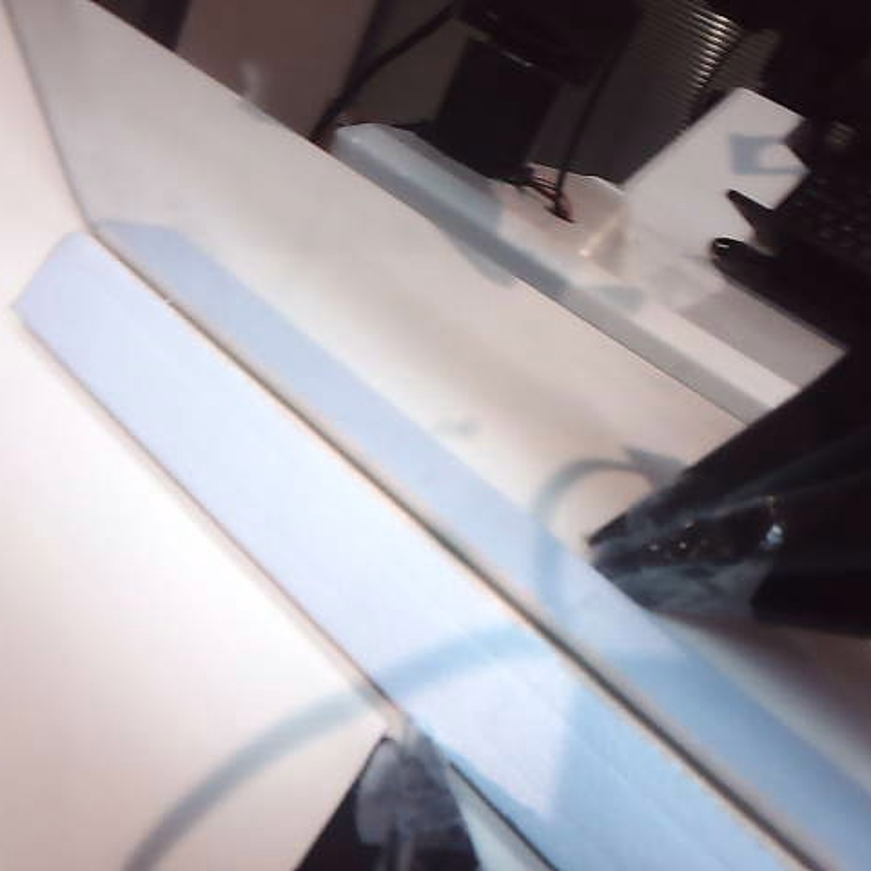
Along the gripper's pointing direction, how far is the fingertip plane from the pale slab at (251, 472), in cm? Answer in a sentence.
In the gripper's forward direction, the gap from the tips to the pale slab at (251, 472) measures 3.4 centimetres.
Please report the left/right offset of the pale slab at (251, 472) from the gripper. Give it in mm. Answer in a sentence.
The lateral move that lines the hand up with the pale slab at (251, 472) is 24 millimetres left.
